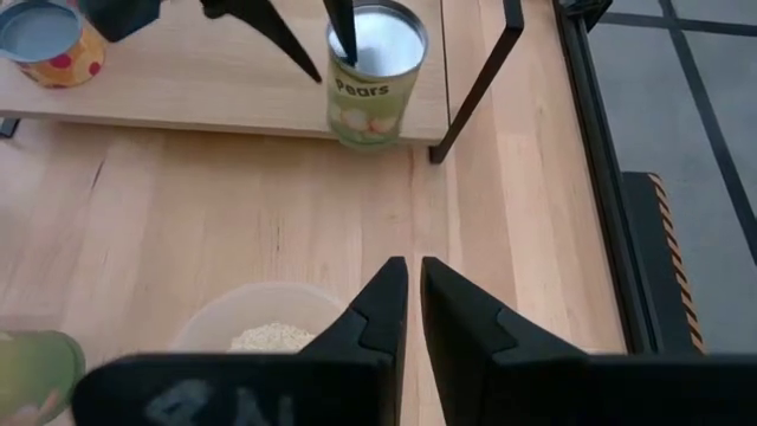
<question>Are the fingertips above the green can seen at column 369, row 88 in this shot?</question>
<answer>no</answer>
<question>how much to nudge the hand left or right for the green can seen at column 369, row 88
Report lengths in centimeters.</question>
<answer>left 1.8 centimeters</answer>
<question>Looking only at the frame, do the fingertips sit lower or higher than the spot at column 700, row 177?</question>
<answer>lower</answer>
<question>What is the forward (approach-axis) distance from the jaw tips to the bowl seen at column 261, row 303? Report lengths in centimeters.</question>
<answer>15.2 centimeters</answer>
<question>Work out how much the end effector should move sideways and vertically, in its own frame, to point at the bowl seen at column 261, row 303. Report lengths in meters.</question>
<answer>left 0.101 meters; down 0.111 meters</answer>
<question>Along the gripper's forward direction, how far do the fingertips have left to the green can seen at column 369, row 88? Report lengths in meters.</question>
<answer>0.175 meters</answer>
